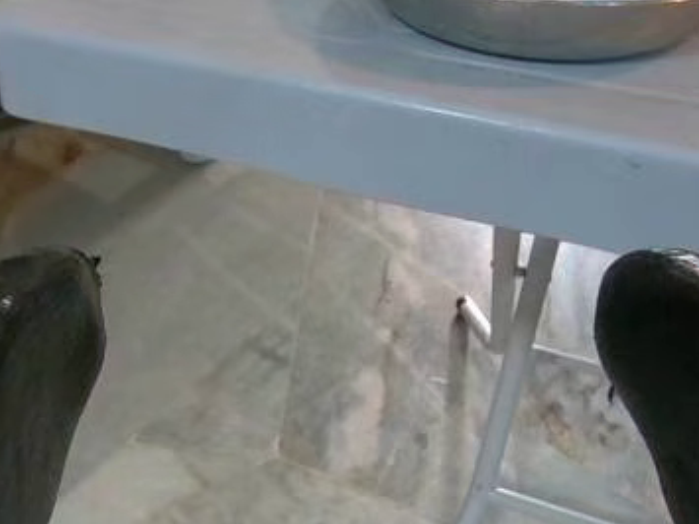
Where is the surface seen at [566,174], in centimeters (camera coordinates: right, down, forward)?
(6.8, -2.8, 25.7)

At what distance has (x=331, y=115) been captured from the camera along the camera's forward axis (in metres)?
0.28

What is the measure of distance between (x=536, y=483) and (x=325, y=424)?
28.2 cm

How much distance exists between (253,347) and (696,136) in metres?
1.00

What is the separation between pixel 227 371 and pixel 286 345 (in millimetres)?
98

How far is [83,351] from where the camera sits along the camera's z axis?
3.72 inches

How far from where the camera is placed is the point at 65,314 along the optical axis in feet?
0.28

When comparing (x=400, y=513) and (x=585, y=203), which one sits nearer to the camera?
(x=585, y=203)

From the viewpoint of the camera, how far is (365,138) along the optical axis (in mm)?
277

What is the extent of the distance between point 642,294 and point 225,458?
1013 mm

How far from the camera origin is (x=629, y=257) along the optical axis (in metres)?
0.10

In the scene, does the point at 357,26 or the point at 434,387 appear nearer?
the point at 357,26

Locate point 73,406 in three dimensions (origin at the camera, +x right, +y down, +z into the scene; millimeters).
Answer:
(-32, 17, 92)

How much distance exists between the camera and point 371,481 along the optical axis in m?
1.04

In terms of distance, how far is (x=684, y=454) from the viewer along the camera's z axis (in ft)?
0.29

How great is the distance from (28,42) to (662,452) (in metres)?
0.30

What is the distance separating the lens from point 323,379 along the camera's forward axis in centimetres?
116.5

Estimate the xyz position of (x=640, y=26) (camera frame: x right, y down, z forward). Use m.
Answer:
(0.099, -0.080, 0.278)

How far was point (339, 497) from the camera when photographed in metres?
1.02

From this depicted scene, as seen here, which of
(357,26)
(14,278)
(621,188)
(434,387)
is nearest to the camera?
(14,278)

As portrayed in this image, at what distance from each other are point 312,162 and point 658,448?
0.21m

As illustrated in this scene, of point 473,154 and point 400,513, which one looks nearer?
point 473,154

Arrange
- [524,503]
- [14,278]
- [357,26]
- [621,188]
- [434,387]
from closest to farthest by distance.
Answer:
1. [14,278]
2. [621,188]
3. [357,26]
4. [524,503]
5. [434,387]
